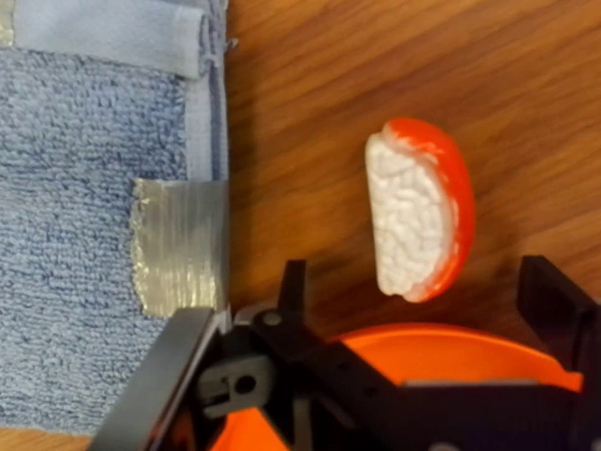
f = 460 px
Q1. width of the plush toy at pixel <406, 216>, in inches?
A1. 1.2 in

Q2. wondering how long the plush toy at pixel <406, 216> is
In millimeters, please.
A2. 57 mm

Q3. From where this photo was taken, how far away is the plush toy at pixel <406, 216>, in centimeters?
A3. 14.3 cm

